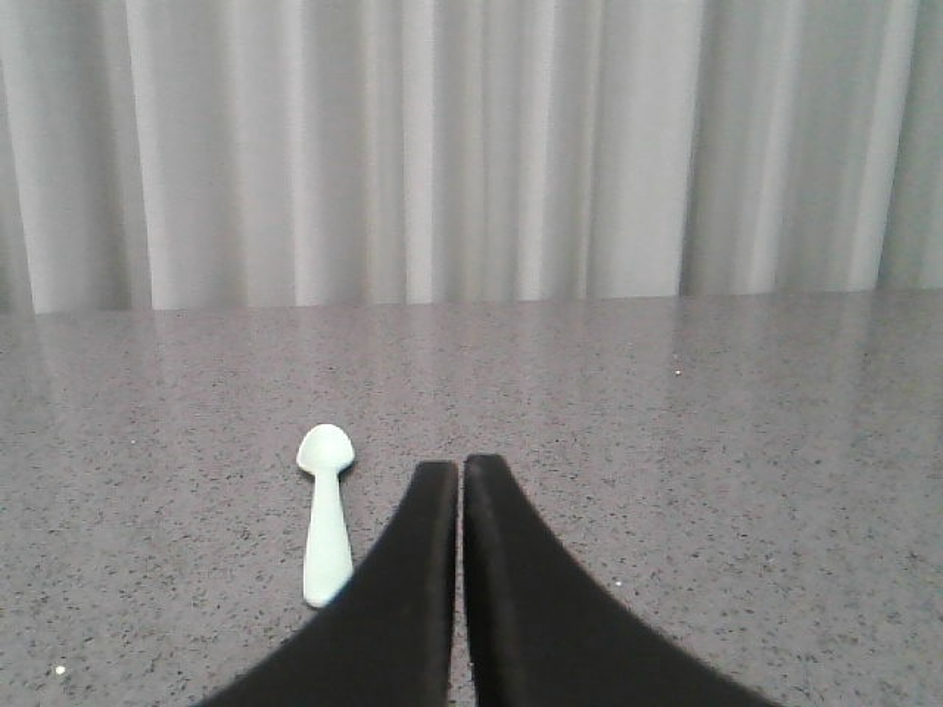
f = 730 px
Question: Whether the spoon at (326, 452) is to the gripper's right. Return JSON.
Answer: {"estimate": false}

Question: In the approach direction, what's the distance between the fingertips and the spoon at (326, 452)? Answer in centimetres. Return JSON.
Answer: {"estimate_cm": 26.1}

